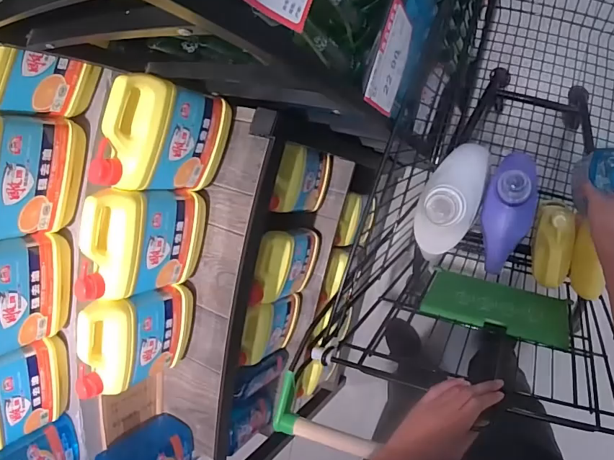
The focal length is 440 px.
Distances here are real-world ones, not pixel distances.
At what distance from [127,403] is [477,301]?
24.98 inches

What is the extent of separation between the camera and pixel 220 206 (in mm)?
692

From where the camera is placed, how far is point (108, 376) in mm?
572

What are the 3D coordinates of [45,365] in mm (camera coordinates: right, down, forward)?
(-393, 170, 543)

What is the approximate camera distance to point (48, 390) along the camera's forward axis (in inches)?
21.62

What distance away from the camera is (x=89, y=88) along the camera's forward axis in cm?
52.7

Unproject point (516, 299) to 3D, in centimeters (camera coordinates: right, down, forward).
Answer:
(34.5, 11.1, 67.1)

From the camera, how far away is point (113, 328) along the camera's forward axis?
1.849 feet

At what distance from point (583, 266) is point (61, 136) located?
0.873 m

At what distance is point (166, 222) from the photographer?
1.985 feet

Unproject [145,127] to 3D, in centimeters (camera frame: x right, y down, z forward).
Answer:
(-20.6, -13.2, 52.3)

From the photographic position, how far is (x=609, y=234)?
1.666 ft

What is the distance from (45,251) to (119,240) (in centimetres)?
10.9

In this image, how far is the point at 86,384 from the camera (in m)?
0.545

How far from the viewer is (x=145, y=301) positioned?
2.010 feet
